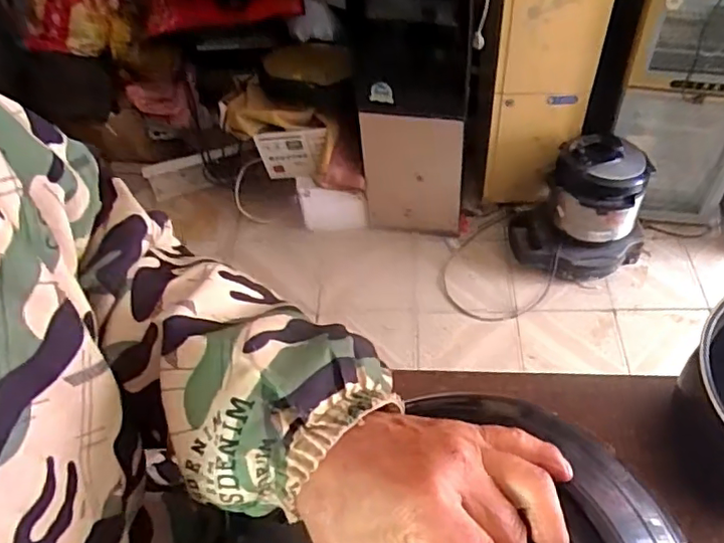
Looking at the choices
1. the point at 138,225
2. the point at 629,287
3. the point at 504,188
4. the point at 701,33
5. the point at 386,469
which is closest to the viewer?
the point at 386,469

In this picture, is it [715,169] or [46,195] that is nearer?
[46,195]

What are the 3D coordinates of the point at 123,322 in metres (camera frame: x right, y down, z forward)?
(-0.132, 0.030, 0.360)

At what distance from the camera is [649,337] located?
1.605 meters

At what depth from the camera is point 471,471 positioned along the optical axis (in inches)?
10.79

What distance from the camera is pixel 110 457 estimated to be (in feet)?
1.030

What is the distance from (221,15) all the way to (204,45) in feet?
0.375

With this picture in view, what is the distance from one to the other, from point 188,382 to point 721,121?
6.405ft

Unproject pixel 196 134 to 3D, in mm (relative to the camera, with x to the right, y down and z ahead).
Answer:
(-530, -450, 2106)

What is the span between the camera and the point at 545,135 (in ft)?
5.796

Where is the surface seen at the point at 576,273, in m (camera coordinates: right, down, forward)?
(0.673, 0.006, 1.764)

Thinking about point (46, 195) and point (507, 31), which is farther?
point (507, 31)

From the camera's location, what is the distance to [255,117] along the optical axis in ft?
5.802

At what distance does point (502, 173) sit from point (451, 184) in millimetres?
317

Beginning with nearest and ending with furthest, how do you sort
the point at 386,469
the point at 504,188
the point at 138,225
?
1. the point at 386,469
2. the point at 138,225
3. the point at 504,188

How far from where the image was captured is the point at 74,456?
29.3cm

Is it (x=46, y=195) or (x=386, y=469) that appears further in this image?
(x=46, y=195)

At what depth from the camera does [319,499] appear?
28.6cm

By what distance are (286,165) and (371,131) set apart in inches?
13.17

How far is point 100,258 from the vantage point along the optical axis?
36.4 cm

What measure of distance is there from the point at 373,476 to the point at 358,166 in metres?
1.561

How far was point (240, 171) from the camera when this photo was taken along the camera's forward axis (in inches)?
84.02

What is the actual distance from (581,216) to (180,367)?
147.5 cm
